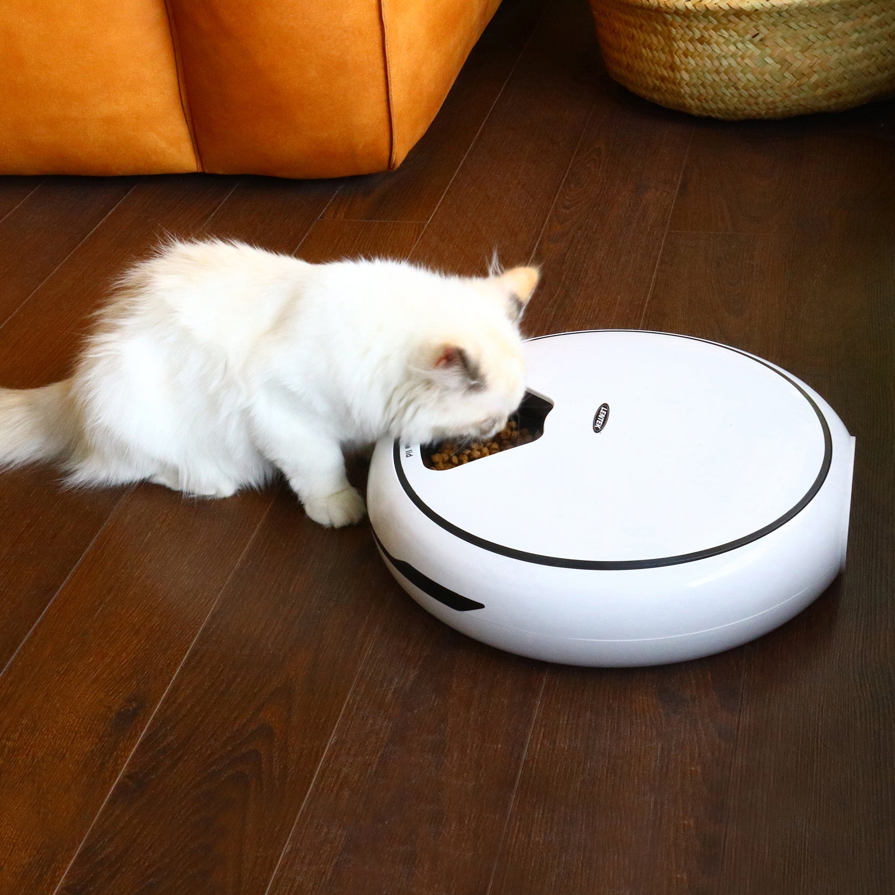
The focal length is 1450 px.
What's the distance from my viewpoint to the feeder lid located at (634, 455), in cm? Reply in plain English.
The z-distance from the camera to the feeder lid located at (634, 455) is 94 cm.

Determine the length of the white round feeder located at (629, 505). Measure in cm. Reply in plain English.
The length of the white round feeder located at (629, 505) is about 30 cm.

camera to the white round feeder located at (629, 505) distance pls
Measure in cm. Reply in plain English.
The range from the camera to the white round feeder located at (629, 505) is 92 cm.

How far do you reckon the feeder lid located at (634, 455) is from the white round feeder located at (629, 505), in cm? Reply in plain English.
distance from the feeder lid located at (634, 455) to the white round feeder located at (629, 505) is roughly 4 cm

